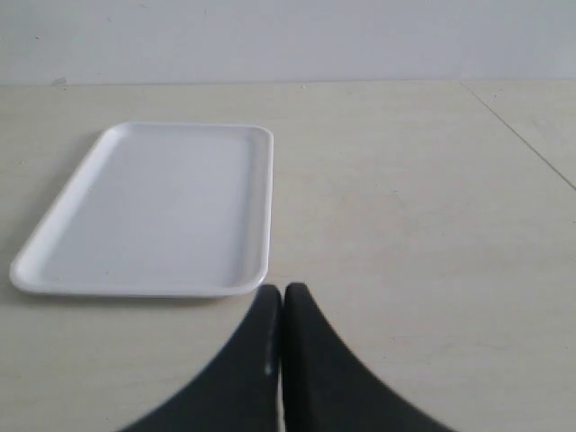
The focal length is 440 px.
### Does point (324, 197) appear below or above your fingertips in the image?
Above

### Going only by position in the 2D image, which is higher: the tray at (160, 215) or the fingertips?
The tray at (160, 215)

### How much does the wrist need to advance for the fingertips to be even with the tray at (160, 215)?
Approximately 27.6 centimetres

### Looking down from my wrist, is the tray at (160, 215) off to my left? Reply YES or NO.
YES

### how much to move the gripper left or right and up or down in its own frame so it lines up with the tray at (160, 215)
11.2 centimetres to the left, then 8.6 centimetres down

